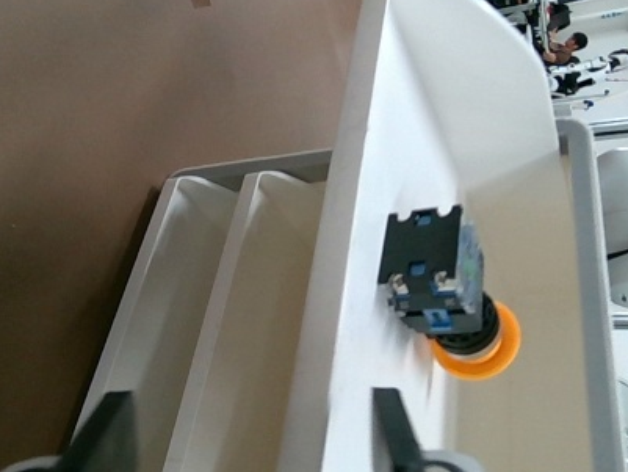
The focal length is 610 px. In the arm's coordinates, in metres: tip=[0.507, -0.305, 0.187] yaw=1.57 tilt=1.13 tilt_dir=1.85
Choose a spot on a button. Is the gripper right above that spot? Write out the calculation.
Button: at (445, 292)
Where the gripper would land: (254, 416)
Offset right in the image ≈ 0.068 m
Offset up in the image ≈ 0.031 m
Image right, in the arm's axes = (cos(yaw), sin(yaw)) = (cos(1.57), sin(1.57)) = (0.001, 1.000)
Image up, in the arm's axes = (-sin(yaw), cos(yaw)) = (-1.000, 0.001)
Move = offset right * image right + offset up * image up = 0.068 * (0.001, 1.000) + 0.031 * (-1.000, 0.001) = (-0.031, 0.068) m
New position = tip + move = (0.507, -0.305) + (-0.031, 0.068) = (0.476, -0.237) m
Distance to move = sqrt((-0.031)^2 + 0.068^2) = 0.075 m
Lined up (within 0.02 m)? 0.075 >= 0.02, so no
